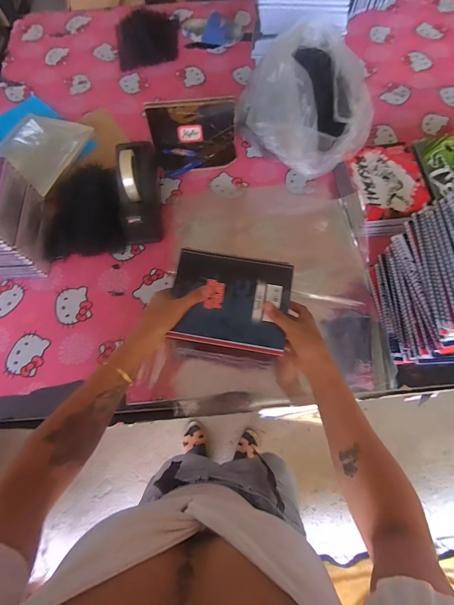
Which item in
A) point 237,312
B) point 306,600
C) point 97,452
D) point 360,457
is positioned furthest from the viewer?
point 97,452

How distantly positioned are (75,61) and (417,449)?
200.8 cm

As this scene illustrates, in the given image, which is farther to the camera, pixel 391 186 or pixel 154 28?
pixel 154 28

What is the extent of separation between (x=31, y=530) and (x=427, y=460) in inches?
62.97

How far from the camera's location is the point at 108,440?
1394 millimetres

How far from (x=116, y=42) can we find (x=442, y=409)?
187.9 centimetres

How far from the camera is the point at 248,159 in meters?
0.756

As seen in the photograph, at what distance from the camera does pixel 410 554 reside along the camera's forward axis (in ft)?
1.070

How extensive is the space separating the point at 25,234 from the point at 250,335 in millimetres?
473

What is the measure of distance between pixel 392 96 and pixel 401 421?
1.373 metres

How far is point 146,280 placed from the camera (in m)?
0.649

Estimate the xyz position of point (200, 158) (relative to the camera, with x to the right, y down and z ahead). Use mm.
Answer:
(-64, -355, 749)

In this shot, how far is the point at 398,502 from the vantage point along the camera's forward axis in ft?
1.169

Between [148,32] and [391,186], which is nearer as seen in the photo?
[391,186]

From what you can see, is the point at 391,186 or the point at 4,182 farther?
the point at 391,186

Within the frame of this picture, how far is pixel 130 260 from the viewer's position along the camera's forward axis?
670mm

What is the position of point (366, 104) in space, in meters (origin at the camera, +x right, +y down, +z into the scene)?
(0.298, -0.422, 0.649)

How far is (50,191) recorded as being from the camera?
2.399 feet

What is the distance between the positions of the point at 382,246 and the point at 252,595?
59.2 centimetres

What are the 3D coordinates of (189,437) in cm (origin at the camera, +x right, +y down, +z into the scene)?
(-16.5, 59.9, 135.3)

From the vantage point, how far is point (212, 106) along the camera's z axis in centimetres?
68.4

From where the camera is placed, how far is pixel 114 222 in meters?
0.661

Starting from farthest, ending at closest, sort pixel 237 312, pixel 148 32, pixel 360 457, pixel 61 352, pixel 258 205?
pixel 148 32
pixel 258 205
pixel 61 352
pixel 237 312
pixel 360 457
